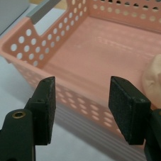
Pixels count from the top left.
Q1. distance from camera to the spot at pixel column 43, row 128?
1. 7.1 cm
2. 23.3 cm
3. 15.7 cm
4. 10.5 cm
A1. 1

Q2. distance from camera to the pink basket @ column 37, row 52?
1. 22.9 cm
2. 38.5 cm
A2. 1

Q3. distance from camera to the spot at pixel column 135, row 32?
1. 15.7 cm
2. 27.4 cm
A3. 2

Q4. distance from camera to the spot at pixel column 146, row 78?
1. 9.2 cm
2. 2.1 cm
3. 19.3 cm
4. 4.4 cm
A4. 3

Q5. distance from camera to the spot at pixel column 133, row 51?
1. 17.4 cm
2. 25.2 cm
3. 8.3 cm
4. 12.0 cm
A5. 2

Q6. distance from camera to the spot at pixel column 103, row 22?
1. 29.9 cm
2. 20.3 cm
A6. 1

